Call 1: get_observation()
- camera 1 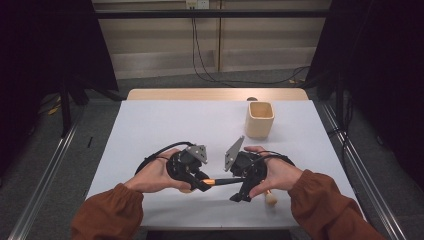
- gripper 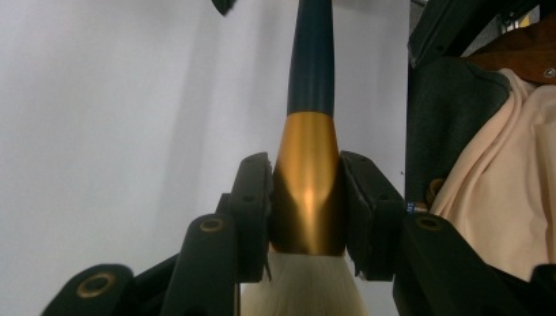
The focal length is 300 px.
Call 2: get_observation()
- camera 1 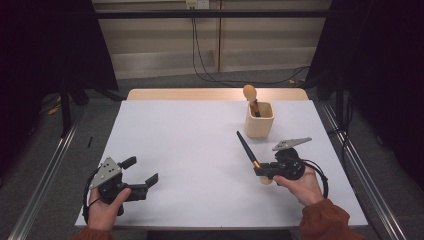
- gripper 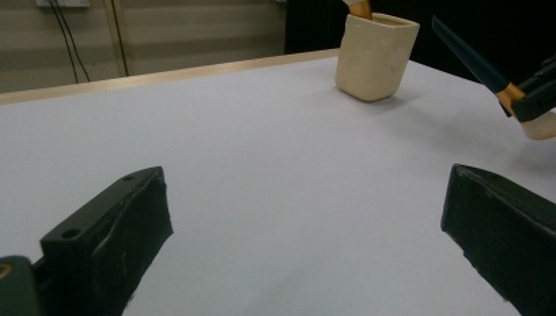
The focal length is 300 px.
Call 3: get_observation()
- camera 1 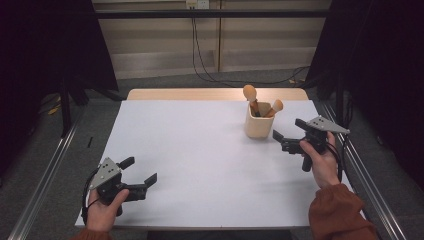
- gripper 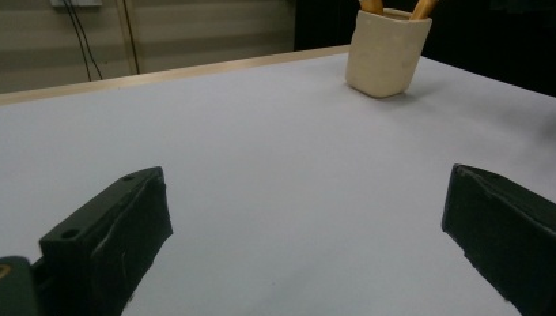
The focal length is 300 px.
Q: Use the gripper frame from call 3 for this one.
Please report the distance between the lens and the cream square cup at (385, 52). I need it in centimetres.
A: The range from the camera to the cream square cup at (385, 52) is 39.6 cm.
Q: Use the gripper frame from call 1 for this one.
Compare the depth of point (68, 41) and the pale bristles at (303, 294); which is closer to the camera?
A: In the depth comparison of point (68, 41) and the pale bristles at (303, 294), the closer one is the pale bristles at (303, 294).
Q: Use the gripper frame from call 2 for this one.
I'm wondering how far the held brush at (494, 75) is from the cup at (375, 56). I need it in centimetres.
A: Measured in 3D, the distance from the cup at (375, 56) to the held brush at (494, 75) is 14.6 cm.
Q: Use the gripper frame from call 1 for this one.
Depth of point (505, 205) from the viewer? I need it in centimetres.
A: As far as I can tell, point (505, 205) is 23.2 cm from the camera.
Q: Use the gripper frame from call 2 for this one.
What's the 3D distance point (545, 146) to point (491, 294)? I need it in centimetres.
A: The segment joining point (545, 146) and point (491, 294) has a length of 29.5 cm.
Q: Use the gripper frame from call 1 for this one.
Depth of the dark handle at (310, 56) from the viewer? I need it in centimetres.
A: The picture puts the dark handle at (310, 56) at a depth of 9.3 cm.
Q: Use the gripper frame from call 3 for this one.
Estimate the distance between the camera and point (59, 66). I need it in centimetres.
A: The camera sees point (59, 66) at a depth of 120.0 cm.
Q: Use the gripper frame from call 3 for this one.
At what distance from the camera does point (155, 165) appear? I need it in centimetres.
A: The estimated depth of point (155, 165) from the camera is 27.2 cm.
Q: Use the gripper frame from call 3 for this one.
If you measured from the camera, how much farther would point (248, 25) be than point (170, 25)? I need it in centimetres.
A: The depth of point (248, 25) exceeds that of point (170, 25) by 24.1 cm.
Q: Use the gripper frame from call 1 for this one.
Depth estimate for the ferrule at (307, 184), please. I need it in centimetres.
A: Relative to the camera, the ferrule at (307, 184) sits at a depth of 8.0 cm.
